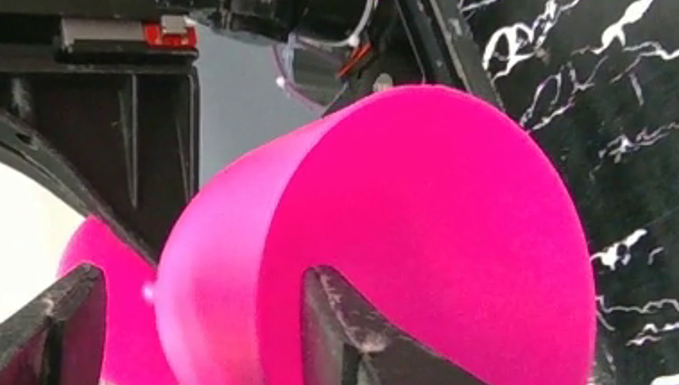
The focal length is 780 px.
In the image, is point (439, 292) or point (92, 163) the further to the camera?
point (92, 163)

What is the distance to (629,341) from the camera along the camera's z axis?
38.0 centimetres

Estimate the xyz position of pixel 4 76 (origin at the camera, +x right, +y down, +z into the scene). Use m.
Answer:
(-0.112, -0.039, 0.248)

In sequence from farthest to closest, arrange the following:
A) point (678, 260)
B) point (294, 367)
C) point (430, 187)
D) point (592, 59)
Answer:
point (592, 59) → point (678, 260) → point (430, 187) → point (294, 367)

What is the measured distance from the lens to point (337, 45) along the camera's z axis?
0.565 meters

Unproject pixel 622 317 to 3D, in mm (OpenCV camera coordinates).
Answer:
(131, 59, 383)

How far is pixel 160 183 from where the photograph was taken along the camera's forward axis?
0.283m

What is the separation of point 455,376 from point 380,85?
45.1 centimetres

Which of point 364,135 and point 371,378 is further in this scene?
point 364,135

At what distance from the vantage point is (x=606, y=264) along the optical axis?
0.392 m

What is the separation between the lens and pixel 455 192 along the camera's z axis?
16.9cm

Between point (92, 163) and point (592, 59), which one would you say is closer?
point (92, 163)

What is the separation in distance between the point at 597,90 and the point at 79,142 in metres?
0.261

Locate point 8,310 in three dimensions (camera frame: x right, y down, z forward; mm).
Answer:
(-1012, 362, 2265)

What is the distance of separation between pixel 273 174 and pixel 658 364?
0.281 metres

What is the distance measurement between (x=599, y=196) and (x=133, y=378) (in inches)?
9.60

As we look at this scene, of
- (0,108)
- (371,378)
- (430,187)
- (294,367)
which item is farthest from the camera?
(0,108)

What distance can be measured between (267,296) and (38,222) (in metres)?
2.485

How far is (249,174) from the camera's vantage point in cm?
15.8

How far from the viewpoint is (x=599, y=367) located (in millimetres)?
392

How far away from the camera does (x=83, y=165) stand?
0.875 feet

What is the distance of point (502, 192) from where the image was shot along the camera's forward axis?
17.1 centimetres

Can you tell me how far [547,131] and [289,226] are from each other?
0.309 meters
